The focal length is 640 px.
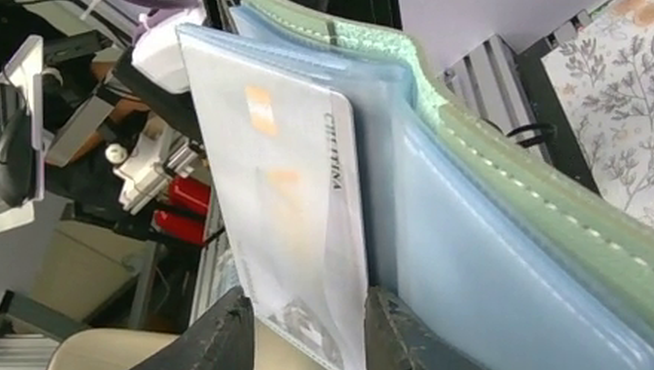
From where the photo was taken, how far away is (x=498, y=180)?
106 millimetres

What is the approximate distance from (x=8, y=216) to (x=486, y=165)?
0.724 metres

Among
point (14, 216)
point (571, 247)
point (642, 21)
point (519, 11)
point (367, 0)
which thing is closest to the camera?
point (571, 247)

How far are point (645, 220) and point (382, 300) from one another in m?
0.437

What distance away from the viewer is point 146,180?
1.421m

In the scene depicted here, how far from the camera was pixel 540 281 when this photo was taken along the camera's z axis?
0.328 feet

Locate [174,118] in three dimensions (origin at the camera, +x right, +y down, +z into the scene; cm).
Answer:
(-14.1, -6.2, 59.6)

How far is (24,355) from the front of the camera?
2221 millimetres

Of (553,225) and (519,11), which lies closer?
(553,225)

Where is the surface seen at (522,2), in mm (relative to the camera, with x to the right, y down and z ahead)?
(226, -211, 758)

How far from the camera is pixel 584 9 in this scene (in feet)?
2.422

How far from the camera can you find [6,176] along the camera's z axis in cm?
65.7

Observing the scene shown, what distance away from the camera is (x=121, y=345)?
1.450 m

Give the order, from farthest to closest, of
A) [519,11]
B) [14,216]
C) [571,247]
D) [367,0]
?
[519,11]
[14,216]
[367,0]
[571,247]

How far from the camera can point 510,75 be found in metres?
0.725

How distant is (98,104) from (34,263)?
5.585 feet

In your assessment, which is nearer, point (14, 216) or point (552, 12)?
point (14, 216)

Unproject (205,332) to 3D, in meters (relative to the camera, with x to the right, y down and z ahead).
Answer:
(-0.021, 0.026, 0.110)

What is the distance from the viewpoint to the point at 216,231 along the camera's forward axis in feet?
3.557

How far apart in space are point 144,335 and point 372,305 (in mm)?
1470

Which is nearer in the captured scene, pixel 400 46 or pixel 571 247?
pixel 571 247

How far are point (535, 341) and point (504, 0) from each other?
71.7 cm
